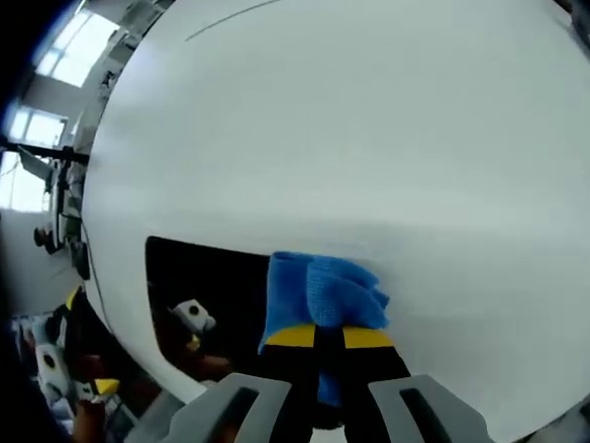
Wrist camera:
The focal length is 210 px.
extra camera distance the spot at pixel (197, 92) compared to the spot at pixel (486, 133)	0.10 m
extra camera distance the spot at pixel (380, 103) compared to the spot at pixel (366, 348)	0.05 m
distance from the spot at pixel (380, 103) to the spot at pixel (486, 133)	0.08 m
depth to the spot at pixel (320, 251)	0.14 m
range to the spot at pixel (448, 374)	0.10 m
the spot at pixel (403, 341) observed depth	0.11 m
straight-line distance the spot at pixel (448, 374) to the spot at pixel (320, 251)	0.14 m
distance the spot at pixel (403, 341) to the spot at pixel (366, 348)	0.06 m
